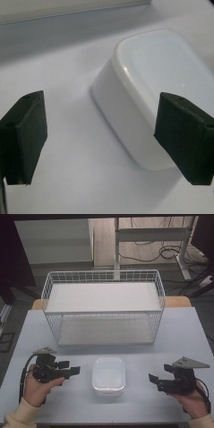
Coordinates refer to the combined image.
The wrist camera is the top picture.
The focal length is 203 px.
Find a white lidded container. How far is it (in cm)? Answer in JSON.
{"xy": [170, 79], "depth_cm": 18.1}
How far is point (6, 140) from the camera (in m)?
0.072
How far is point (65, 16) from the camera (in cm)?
24.9
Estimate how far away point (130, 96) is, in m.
0.165
